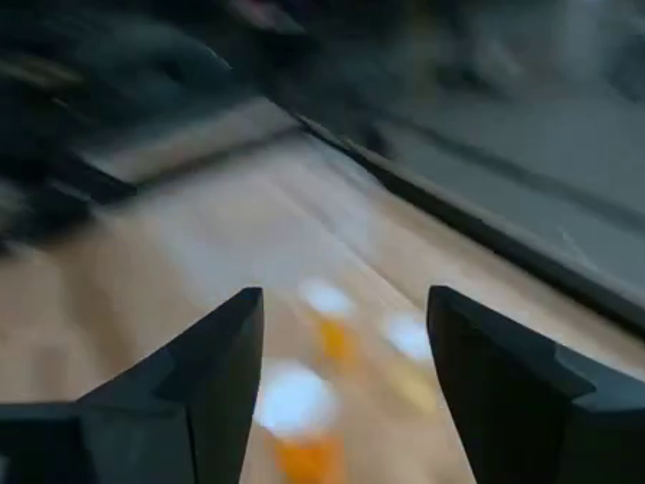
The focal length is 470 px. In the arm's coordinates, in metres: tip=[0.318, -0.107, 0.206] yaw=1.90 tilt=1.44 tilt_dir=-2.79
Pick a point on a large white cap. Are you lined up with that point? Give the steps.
Large white cap: at (295, 404)
Going straight down, the gripper lands: below the image
Error right in the image ≈ -0.056 m
Error up in the image ≈ 0.147 m
Image right, in the arm's axes = (cos(yaw), sin(yaw)) = (cos(1.90), sin(1.90)) = (-0.323, 0.946)
Image up, in the arm's axes = (-sin(yaw), cos(yaw)) = (-0.946, -0.323)
Move = error right · image right + error up · image up = -0.056 · (-0.323, 0.946) + 0.147 · (-0.946, -0.323) = (-0.121, -0.100) m
Goal = tip + move = (0.318, -0.107) + (-0.121, -0.100) = (0.197, -0.207) m
Distance to move = √((-0.121)² + (-0.100)²) = 0.157 m
Lined up (within 0.02 m)? 0.157 ≥ 0.02, so no
